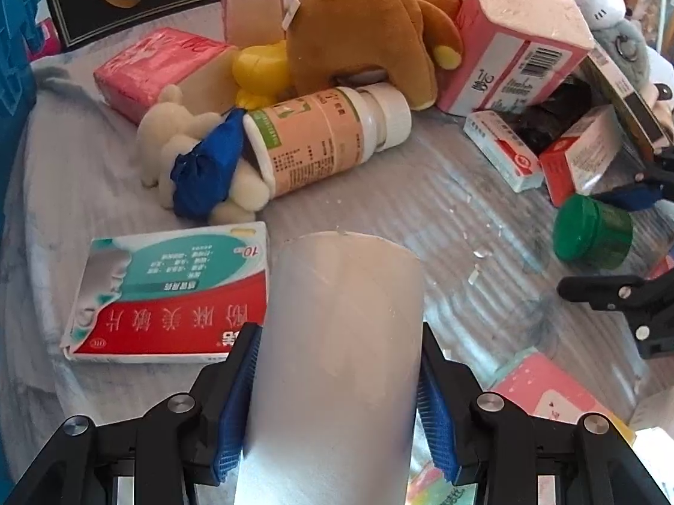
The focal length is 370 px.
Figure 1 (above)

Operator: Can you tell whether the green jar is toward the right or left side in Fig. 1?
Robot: right
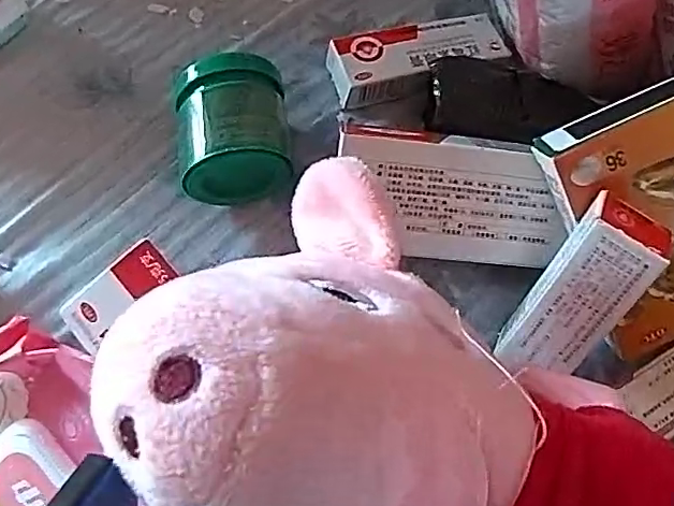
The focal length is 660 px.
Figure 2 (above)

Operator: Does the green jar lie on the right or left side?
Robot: left
